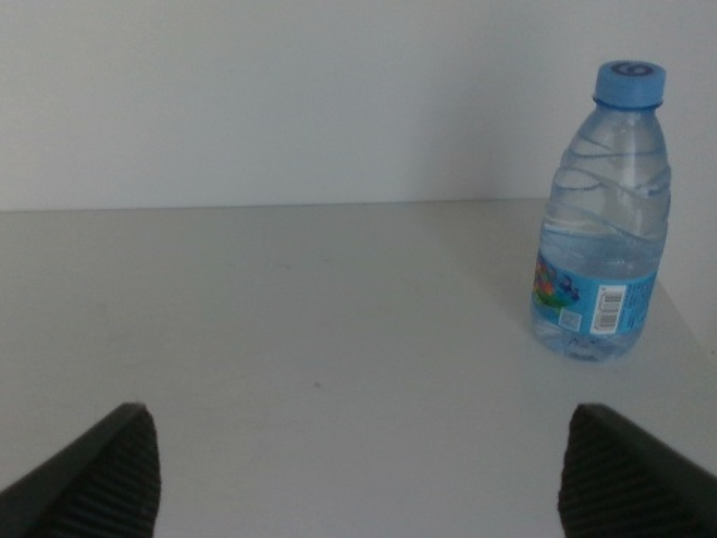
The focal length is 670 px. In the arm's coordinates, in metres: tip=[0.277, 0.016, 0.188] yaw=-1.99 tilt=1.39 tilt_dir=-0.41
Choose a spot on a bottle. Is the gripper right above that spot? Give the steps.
Bottle: at (604, 224)
Spot straight below the gripper: below the picture
Gap right in the picture ≈ 0.134 m
Gap up in the picture ≈ 0.232 m
Picture right, in the arm's axes = (cos(yaw), sin(yaw)) = (cos(-1.99), sin(-1.99)) = (-0.407, -0.913)
Picture up, in the arm's axes = (-sin(yaw), cos(yaw)) = (0.913, -0.407)
Move = gap right × picture right + gap up × picture up = 0.134 × (-0.407, -0.913) + 0.232 × (0.913, -0.407) = (0.157, -0.217) m
Target = tip + move = (0.277, 0.016) + (0.157, -0.217) = (0.434, -0.201) m
Length of the move = √(0.157² + (-0.217)²) = 0.268 m
Lined up (within 0.02 m)? 0.268 ≥ 0.02, so no
